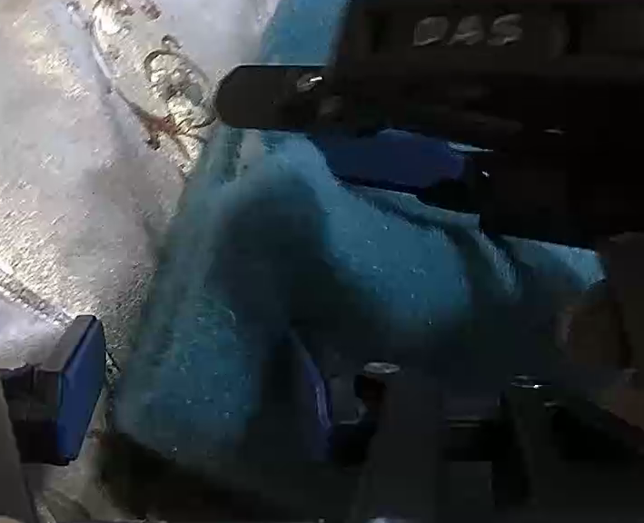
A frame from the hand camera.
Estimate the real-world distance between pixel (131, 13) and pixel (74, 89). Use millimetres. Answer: Best guess: 60 millimetres.
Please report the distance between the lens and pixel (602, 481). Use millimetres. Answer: Roughly 73 millimetres.
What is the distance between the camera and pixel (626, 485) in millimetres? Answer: 72 millimetres or so.
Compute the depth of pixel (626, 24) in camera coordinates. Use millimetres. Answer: I'd say 94 millimetres.
